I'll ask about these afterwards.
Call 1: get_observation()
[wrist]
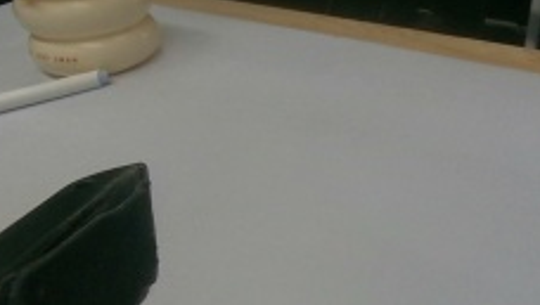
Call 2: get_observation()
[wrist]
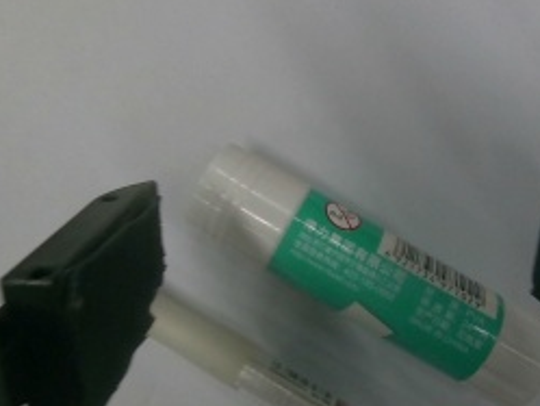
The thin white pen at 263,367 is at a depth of 0.129 m.
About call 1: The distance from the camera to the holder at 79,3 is 0.406 m.
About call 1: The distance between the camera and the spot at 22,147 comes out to 0.358 m.
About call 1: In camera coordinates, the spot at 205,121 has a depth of 0.361 m.
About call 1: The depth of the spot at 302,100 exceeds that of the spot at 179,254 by 0.118 m.
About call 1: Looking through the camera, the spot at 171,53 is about 0.474 m away.
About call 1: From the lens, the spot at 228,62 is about 0.443 m away.
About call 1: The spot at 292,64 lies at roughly 0.428 m from the camera.
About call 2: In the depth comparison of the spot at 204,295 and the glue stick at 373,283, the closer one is the glue stick at 373,283.
